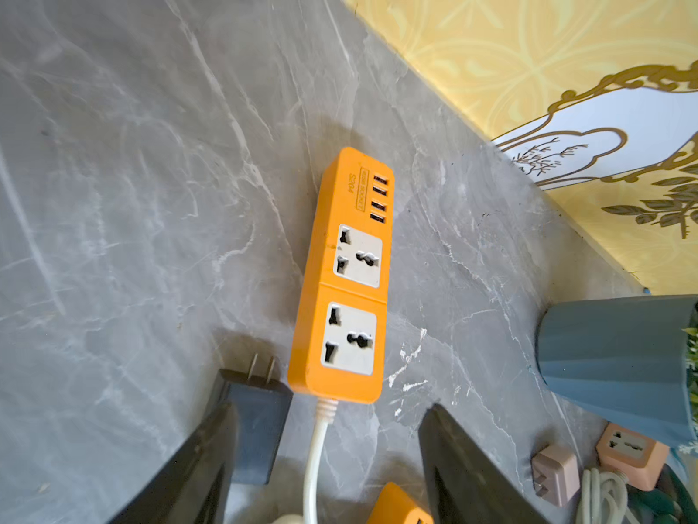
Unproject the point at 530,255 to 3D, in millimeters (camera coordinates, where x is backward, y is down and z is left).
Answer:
(-381, -8, -222)

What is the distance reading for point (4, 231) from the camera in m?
0.137

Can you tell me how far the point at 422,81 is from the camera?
30.1 centimetres

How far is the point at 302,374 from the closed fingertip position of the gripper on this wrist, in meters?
0.065

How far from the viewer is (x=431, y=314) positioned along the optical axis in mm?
290

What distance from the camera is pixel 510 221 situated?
14.32 inches

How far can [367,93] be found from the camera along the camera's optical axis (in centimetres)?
26.3

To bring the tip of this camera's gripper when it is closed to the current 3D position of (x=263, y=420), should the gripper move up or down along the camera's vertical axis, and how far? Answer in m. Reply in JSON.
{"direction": "down", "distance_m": 0.042}

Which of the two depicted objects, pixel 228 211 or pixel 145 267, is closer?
pixel 145 267

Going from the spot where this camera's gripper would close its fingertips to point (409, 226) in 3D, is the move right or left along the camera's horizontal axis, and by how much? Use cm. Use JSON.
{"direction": "right", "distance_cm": 6.4}

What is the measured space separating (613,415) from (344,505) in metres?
0.282

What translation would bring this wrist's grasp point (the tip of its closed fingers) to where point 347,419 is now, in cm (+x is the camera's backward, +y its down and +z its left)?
(-14.1, 6.9, -0.5)

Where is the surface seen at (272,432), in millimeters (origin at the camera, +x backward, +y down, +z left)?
(-179, 98, 48)

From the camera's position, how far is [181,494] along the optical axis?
6.1cm

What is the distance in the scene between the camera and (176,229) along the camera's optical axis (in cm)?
17.8

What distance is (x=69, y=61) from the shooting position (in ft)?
0.500

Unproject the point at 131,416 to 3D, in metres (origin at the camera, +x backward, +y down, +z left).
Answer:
(-0.163, 0.085, 0.128)

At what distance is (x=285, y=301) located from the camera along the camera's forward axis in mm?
215

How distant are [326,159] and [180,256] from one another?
13.0cm

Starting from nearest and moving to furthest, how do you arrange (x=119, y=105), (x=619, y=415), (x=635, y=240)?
(x=119, y=105)
(x=619, y=415)
(x=635, y=240)

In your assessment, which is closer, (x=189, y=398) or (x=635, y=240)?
(x=189, y=398)

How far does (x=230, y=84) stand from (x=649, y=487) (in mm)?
621

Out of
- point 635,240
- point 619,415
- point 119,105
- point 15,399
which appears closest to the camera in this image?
point 15,399

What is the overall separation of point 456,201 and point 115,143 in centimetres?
29.6

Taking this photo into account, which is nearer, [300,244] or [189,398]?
[189,398]

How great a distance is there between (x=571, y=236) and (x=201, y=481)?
509 mm

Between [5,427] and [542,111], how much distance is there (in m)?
0.481
